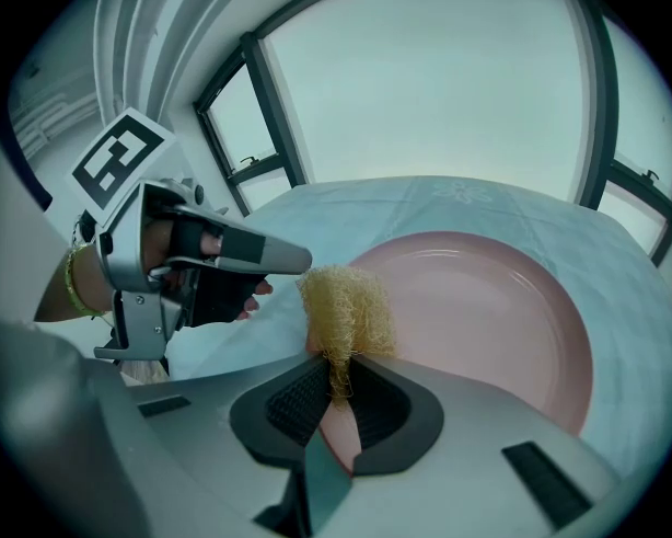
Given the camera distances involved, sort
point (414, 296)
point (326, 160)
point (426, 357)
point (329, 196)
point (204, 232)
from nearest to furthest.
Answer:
point (204, 232), point (426, 357), point (414, 296), point (329, 196), point (326, 160)

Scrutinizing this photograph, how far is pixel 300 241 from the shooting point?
32.0 centimetres

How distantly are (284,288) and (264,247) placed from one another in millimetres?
136

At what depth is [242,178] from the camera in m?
1.300

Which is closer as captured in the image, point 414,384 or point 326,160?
point 414,384

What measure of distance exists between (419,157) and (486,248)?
2.492 ft

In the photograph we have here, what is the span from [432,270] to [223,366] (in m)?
0.271

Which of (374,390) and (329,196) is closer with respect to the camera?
(374,390)

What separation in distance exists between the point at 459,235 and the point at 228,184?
1.883m

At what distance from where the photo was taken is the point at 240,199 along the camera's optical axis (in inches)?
58.92

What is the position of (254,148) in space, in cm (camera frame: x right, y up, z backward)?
(-64.3, 94.5, -105.7)

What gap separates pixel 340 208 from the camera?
39.4 centimetres

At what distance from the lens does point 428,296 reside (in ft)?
0.516

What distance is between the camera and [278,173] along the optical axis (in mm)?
1098

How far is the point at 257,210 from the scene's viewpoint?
0.617 meters

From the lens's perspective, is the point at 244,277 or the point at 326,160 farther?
the point at 326,160

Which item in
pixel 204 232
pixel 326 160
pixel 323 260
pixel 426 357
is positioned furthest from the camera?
pixel 326 160

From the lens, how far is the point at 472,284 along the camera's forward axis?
148 mm

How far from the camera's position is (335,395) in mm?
96

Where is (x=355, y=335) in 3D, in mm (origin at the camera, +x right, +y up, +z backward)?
(12, -42, -100)

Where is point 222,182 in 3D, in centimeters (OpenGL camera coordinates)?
(-110.6, 84.3, -132.8)

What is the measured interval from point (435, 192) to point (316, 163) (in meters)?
0.865

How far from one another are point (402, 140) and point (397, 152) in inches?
2.52
